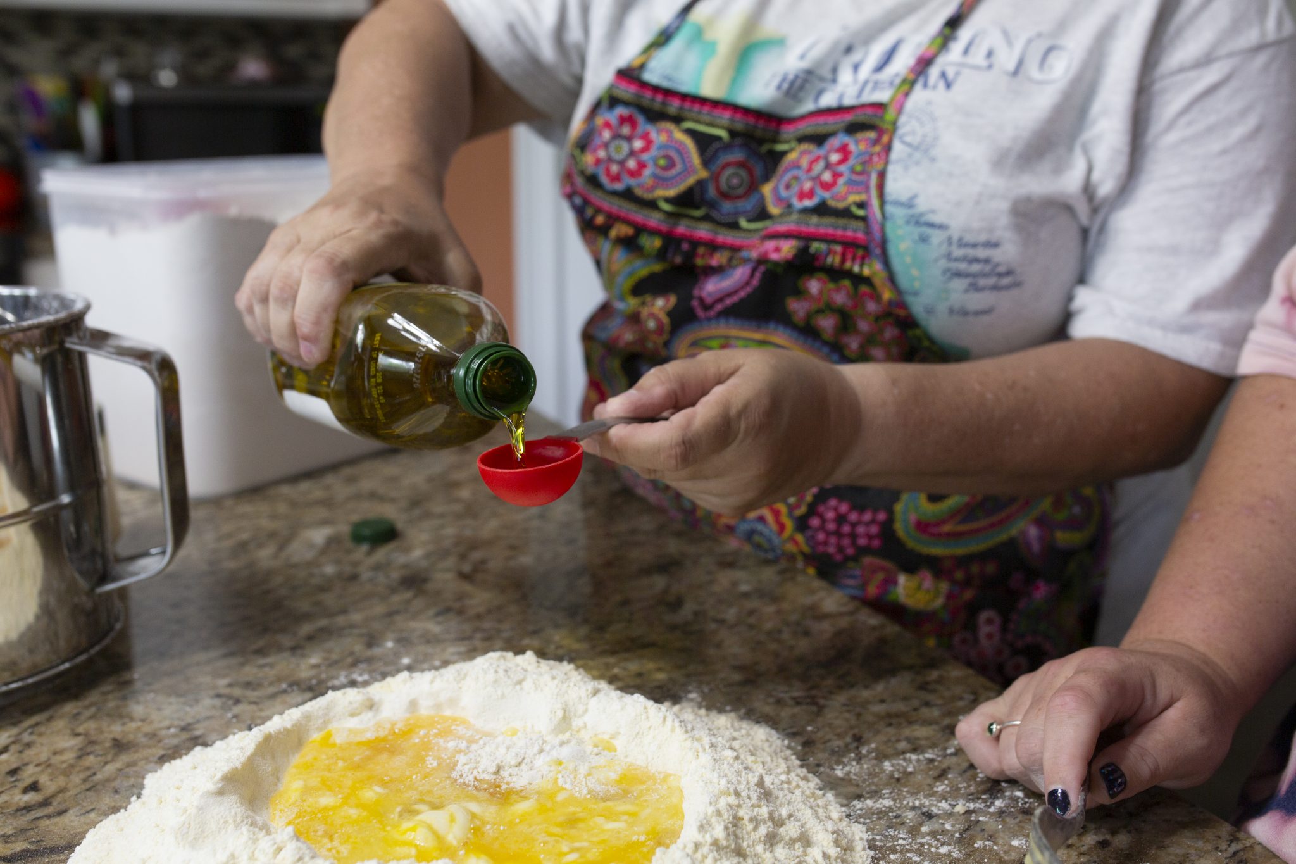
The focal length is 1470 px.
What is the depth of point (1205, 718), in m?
0.687
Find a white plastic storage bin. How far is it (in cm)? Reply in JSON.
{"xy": [188, 307], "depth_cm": 101.2}
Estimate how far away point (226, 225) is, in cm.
100.6
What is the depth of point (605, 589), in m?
0.899
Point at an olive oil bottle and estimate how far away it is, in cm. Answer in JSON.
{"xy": [415, 369], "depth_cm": 74.0}
